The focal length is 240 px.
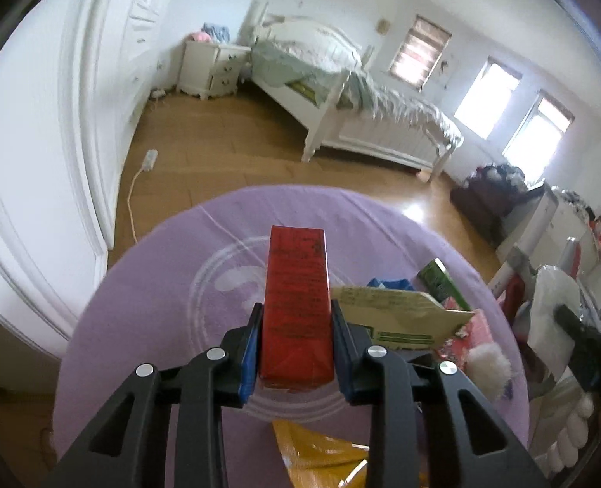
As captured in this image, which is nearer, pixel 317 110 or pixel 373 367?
pixel 373 367

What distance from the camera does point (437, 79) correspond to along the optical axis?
2.803 metres

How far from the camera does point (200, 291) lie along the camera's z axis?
156 mm

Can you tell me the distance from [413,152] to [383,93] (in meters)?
0.847

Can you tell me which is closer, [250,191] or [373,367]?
[373,367]

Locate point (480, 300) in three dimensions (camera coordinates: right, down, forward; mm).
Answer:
(280, 85, 287)

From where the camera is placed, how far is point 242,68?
2.093m

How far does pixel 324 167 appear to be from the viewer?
165.2 centimetres

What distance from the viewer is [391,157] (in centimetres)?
195.9

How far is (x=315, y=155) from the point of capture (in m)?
1.722

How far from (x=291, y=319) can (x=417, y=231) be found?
0.292 m

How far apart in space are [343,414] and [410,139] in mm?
2227

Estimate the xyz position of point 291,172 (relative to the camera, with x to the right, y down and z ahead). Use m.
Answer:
(-0.055, -0.446, 1.450)

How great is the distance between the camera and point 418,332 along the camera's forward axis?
0.156 meters

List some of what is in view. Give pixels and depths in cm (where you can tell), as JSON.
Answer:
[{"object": "red rectangular drink carton", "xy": [295, 297], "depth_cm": 10.6}, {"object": "glossy yellow plastic wrapper", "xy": [321, 456]}, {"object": "small green box", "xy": [444, 284], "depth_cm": 24.9}, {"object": "purple cloth", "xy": [155, 321], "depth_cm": 12.8}]

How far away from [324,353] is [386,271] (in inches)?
7.05

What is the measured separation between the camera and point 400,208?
170.4 centimetres

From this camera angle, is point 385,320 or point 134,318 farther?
point 385,320
